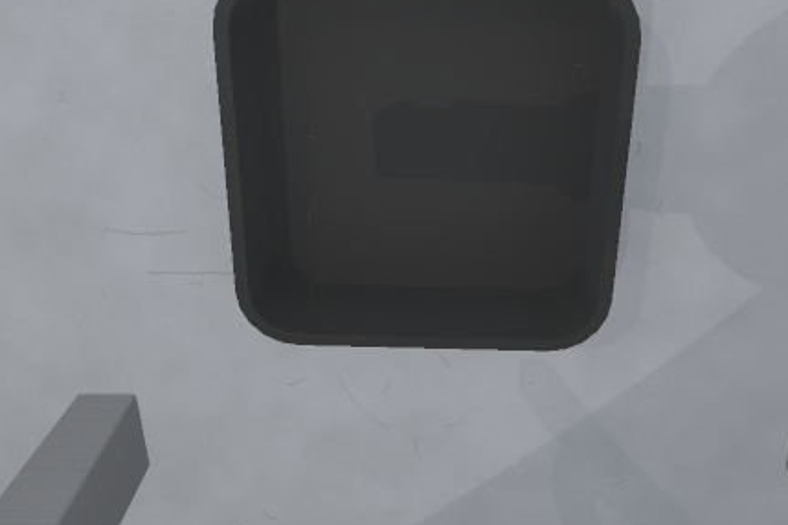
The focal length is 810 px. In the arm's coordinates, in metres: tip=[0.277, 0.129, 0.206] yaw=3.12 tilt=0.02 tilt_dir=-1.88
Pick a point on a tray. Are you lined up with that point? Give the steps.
Tray: pixel (425, 145)
Spot straight below the gripper: (462, 120)
Error right in the picture ~ -0.012 m
Error up in the picture ~ -0.008 m
Picture right, in the arm's axes = (cos(yaw), sin(yaw)) = (cos(3.12), sin(3.12)) = (-1.000, 0.022)
Picture up, in the arm's axes = (-sin(yaw), cos(yaw)) = (-0.022, -1.000)
Move = error right * picture right + error up * picture up = -0.012 * (-1.000, 0.022) + (-0.008) * (-0.022, -1.000) = (0.012, 0.008) m
Target = tip + move = (0.277, 0.129) + (0.012, 0.008) = (0.289, 0.137) m
Distance to move = sqrt(0.012**2 + 0.008**2) = 0.014 m
Lined up (within 0.02 m)? 0.014 < 0.02, so yes
